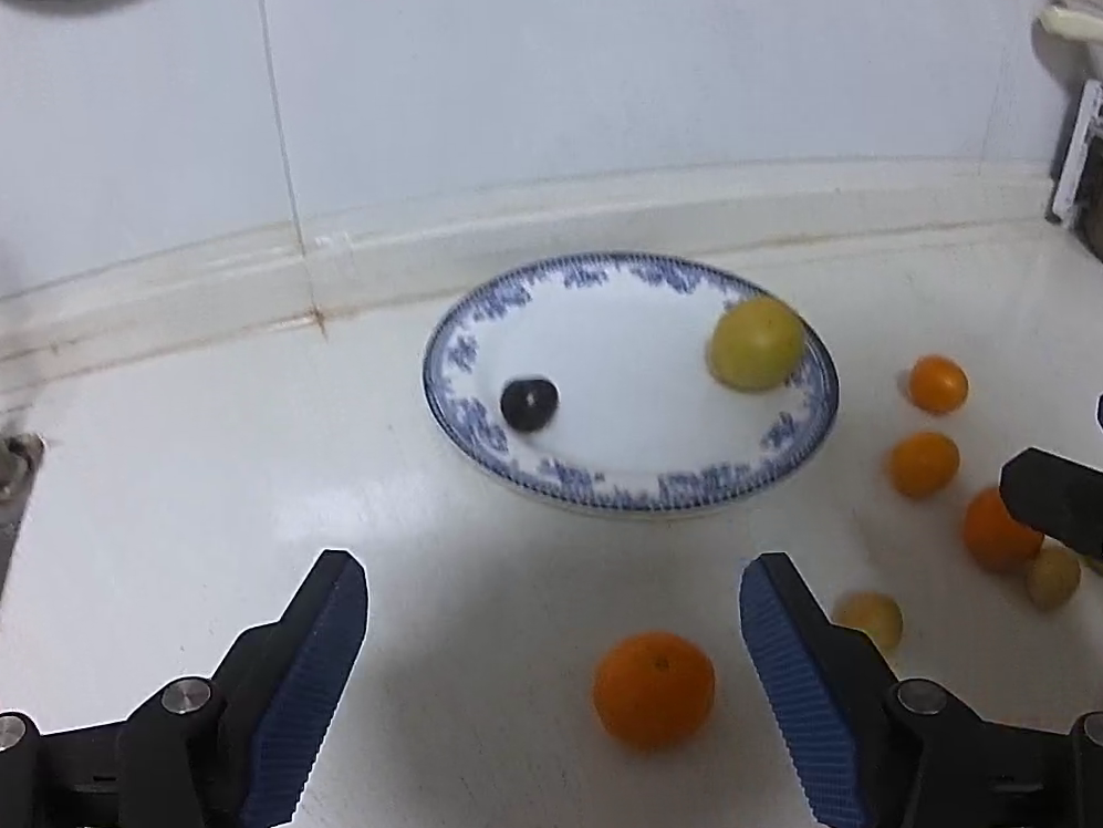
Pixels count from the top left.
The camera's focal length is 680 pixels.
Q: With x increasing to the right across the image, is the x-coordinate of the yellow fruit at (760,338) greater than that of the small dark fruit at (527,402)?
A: yes
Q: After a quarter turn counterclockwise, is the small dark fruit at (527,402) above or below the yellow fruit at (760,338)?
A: below
